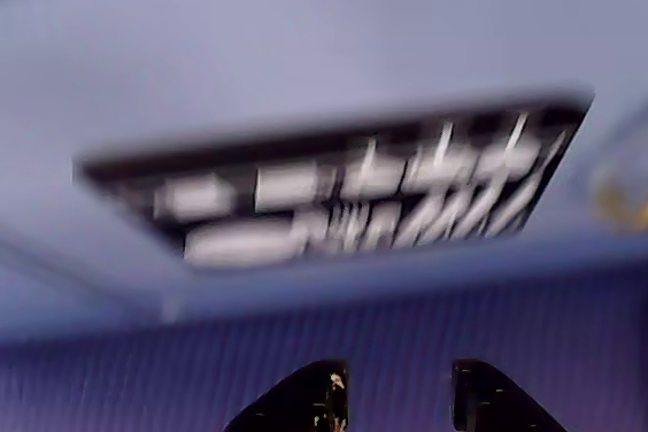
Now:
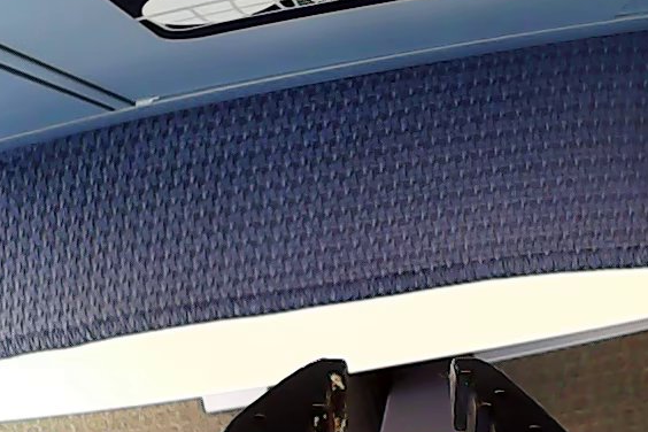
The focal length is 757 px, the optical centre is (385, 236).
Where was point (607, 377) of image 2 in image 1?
out of view
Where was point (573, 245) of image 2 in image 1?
out of view
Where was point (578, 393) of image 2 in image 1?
out of view
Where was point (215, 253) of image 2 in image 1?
out of view
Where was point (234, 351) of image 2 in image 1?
out of view
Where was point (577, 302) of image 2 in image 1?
out of view
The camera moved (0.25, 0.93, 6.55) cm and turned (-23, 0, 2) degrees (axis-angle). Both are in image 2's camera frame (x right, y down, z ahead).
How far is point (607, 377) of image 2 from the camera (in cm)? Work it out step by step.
In image 1: out of view, so can't triangulate
Depth by eye ~ 103.7 cm
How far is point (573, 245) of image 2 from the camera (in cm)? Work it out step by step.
In image 1: out of view, so can't triangulate
Depth by eye ~ 33.8 cm
